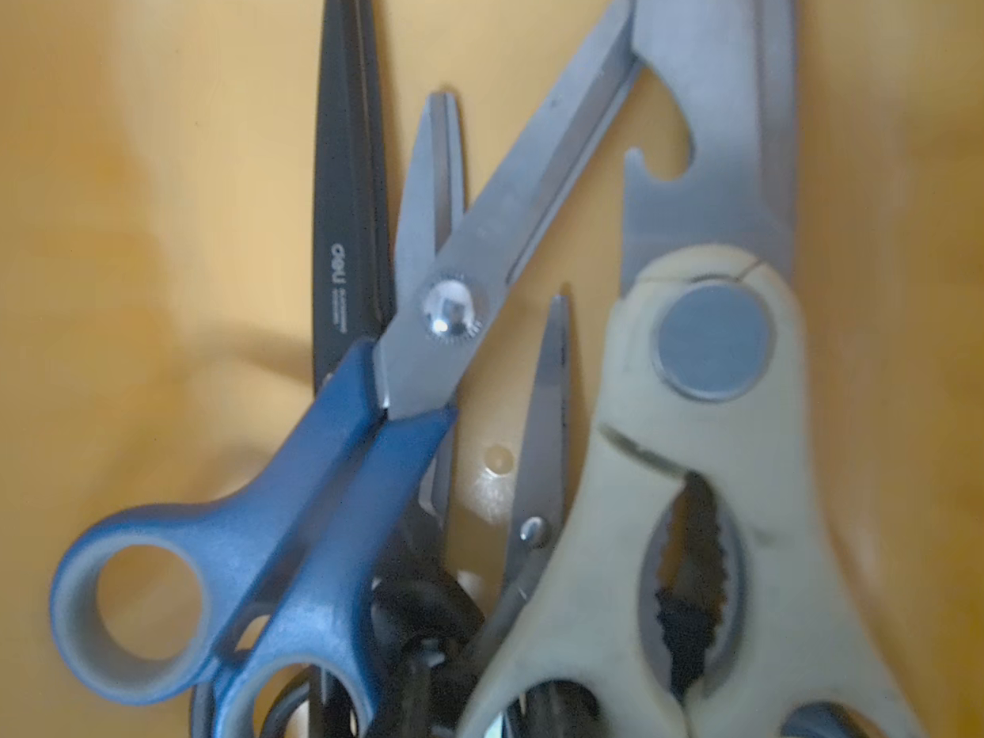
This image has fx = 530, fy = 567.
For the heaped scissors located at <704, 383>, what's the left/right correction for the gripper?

3 centimeters to the right

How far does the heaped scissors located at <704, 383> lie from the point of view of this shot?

around 7 centimeters

